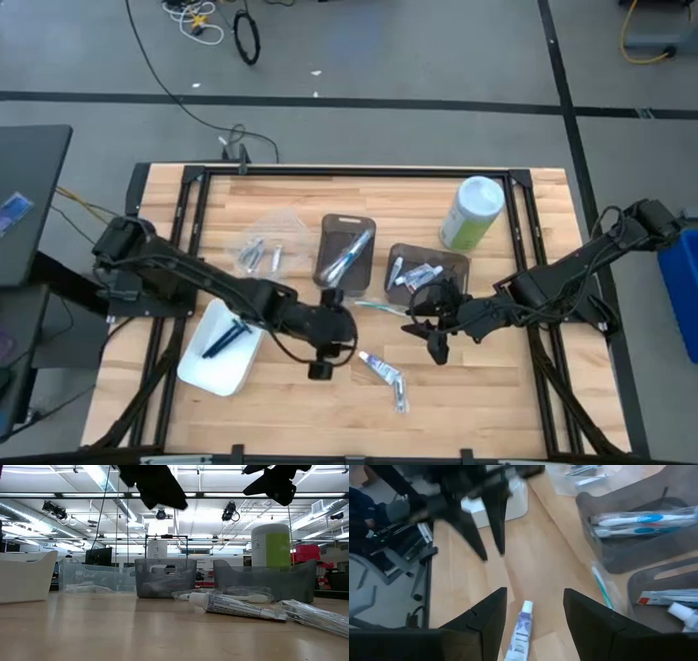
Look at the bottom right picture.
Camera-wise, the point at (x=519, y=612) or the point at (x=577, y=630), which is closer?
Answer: Going with the point at (x=577, y=630).
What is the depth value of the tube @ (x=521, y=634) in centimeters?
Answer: The depth is 27.8 cm.
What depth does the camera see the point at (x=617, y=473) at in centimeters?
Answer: The depth is 41.3 cm.
